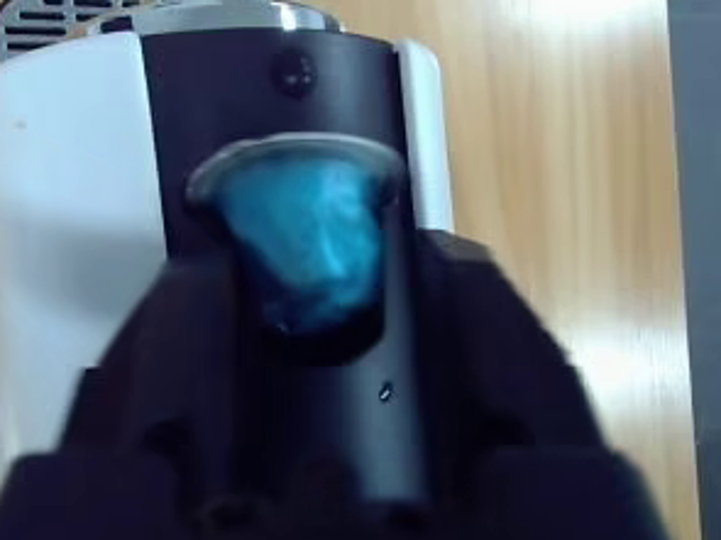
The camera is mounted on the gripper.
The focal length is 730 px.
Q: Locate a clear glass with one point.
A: Not in the image.
Q: Where in the image can you see the blue capsule?
A: column 306, row 230
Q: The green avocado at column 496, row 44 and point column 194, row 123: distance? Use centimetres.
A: Green avocado not found.
Q: At what distance from the camera does point column 485, row 162 appear? Use centimetres.
A: 41.0
Q: I want to know how far point column 705, row 436 is from the camera. Use centimetres.
A: 165.0
